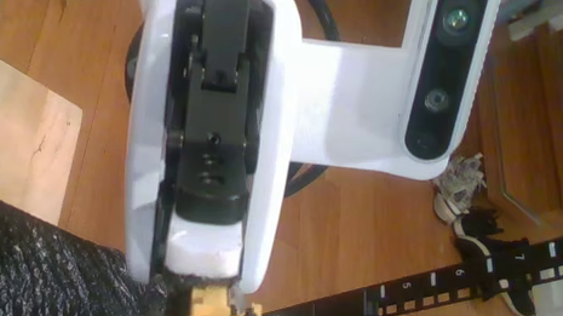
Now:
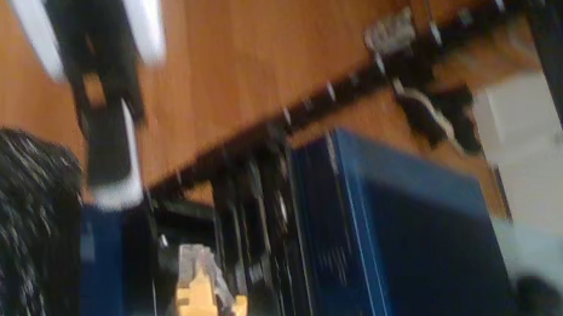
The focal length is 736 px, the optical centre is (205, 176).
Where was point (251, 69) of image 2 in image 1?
[315, 187]
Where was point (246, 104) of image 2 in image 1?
[305, 221]
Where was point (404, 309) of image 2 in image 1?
out of view
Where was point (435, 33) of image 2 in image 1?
[551, 251]
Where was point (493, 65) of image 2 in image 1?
[557, 226]
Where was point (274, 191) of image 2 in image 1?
out of view
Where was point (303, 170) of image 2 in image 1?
out of view
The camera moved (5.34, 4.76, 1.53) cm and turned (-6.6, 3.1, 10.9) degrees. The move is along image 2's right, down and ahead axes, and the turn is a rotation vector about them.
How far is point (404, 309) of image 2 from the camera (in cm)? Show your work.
Match in image 1: out of view, so can't triangulate
Depth by eye ≈ 52.0 cm
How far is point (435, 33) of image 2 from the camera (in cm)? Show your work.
Match in image 1: (551, 251)
Lens distortion: small
Without the rotation = (551, 251) rotated by (6.6, -3.1, -10.9) degrees = (503, 104)
Shift in y = 104 − 33 = 71 px
Pixels from centre = 104 − 176 = -72 px
Depth = (focal length × move down − pixels from centre × move ahead) / shift = (736 × 4.76 − (-72) × 1.53) / 71 = (3503.36 − (-110.16)) / 71 = 3613.52 / 71 = 50.9 cm
